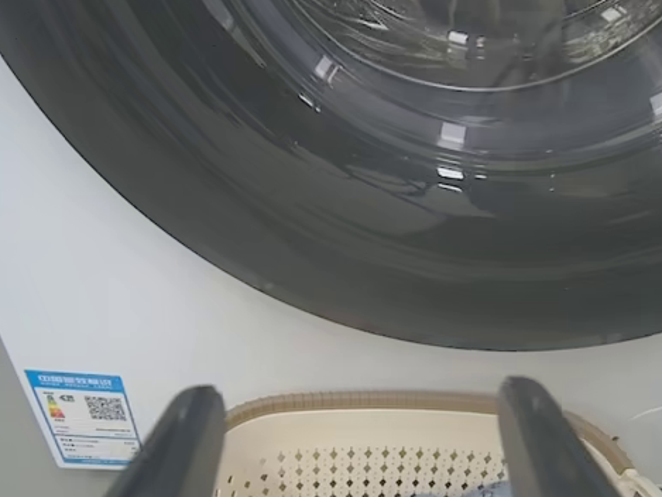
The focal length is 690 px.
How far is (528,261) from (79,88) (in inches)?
9.04

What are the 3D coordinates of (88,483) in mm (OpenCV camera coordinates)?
(-189, 184, 557)

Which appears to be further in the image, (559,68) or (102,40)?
(559,68)

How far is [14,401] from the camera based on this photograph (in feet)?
2.042

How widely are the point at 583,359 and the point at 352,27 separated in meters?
0.255

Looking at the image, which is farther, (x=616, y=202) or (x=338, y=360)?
(x=338, y=360)

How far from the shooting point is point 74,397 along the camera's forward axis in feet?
1.639

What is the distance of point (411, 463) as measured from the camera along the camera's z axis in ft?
1.613

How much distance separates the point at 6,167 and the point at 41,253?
5.8 cm

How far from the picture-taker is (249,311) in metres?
0.434

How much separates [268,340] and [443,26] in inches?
8.54

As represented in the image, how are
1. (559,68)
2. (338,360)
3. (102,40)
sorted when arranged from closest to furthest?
(102,40)
(559,68)
(338,360)

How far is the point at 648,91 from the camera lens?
350mm

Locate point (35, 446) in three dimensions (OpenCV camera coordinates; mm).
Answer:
(-241, 163, 587)

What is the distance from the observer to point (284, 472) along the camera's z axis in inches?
19.32

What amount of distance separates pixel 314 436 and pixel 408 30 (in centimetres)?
27.1

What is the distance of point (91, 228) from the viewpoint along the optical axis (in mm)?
402

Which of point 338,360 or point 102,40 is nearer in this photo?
point 102,40

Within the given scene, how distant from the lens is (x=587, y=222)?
1.156 feet

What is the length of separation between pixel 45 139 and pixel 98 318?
0.127m

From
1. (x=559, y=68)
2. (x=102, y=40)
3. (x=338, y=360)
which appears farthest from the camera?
(x=338, y=360)

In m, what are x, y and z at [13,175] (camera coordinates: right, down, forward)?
(-0.167, -0.038, 0.385)

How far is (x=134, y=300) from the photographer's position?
17.11 inches
